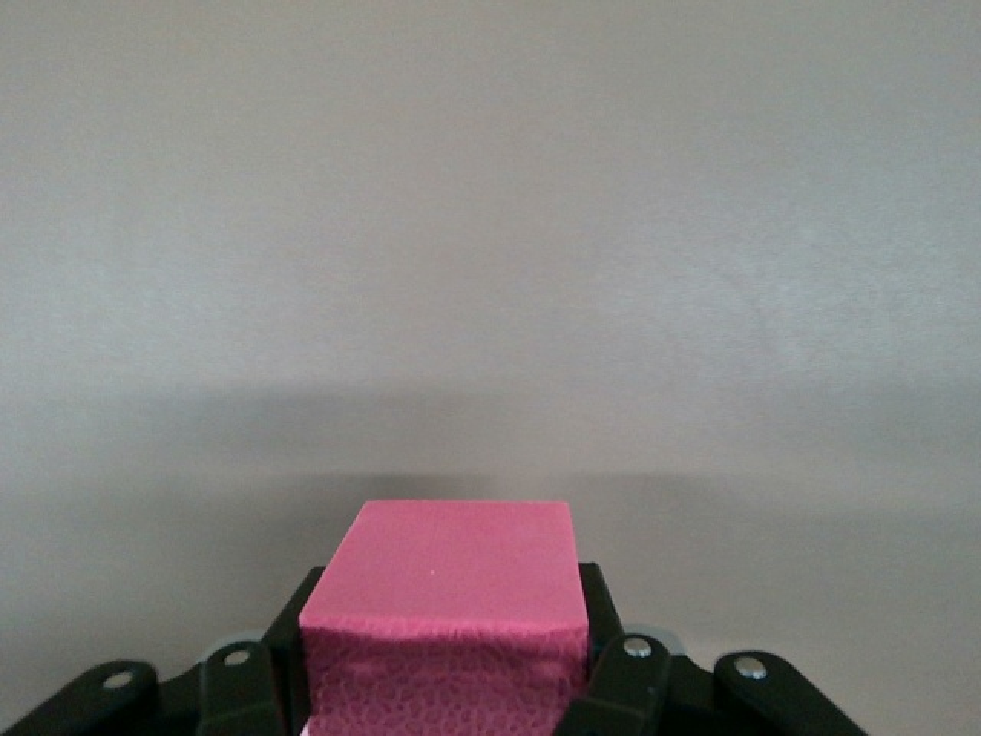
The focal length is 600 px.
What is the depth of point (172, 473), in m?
0.29
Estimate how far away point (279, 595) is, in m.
0.29
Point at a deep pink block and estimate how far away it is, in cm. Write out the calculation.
Pixel: (445, 624)
Edge pixels: (301, 618), (586, 618)
Apparent span = 586 - 301 = 285 px
Physical span: about 5.9 cm
Distance = focal length * physical span / apparent span = 600 * 5.9 / 285 = 12.4 cm
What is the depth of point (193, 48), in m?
0.29
